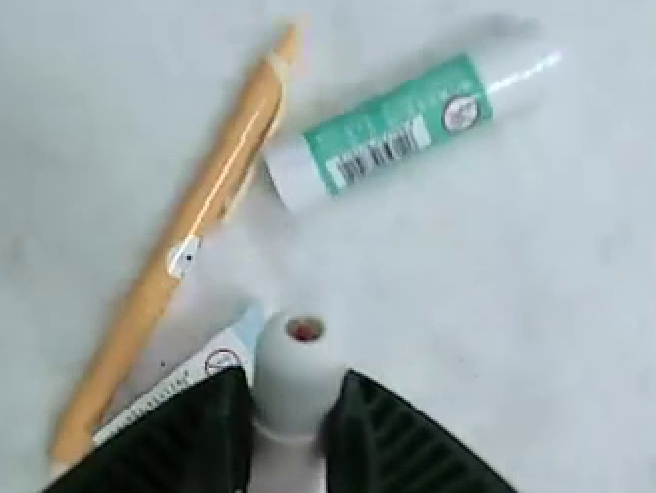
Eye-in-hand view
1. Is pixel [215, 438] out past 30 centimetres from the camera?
no
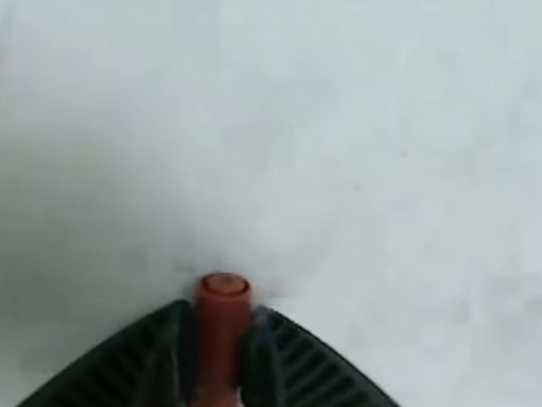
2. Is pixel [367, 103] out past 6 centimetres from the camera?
yes
